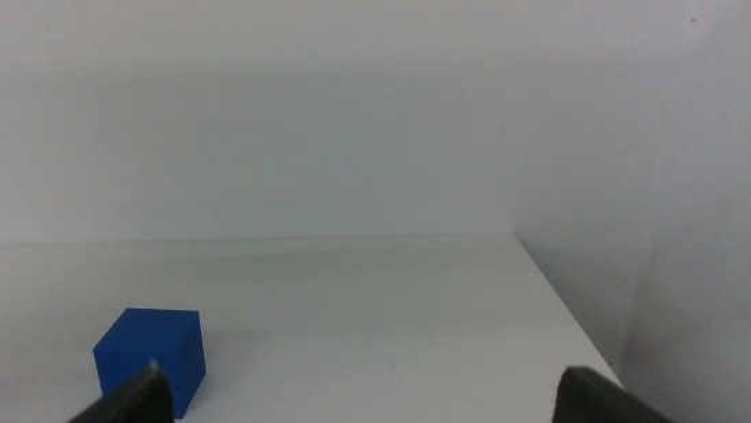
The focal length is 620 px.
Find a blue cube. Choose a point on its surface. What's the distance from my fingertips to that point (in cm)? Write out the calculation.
Where the fingertips would meet: pixel (364, 412), depth: about 11.9 cm
Blue cube: pixel (153, 336), depth: about 39.4 cm
Forward = object depth - fingertip depth = 39.4 - 11.9 = 27.5 cm
Right of the fingertips: about -11.8 cm
Down from the fingertips: about 2.5 cm
Straight-line distance = sqrt(forward^2 + right^2 + down^2) = sqrt(27.5^2 + (-11.8)^2 + 2.5^2) = 30.0 cm
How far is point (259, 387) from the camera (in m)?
0.43
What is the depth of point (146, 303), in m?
0.54
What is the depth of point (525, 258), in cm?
61.7
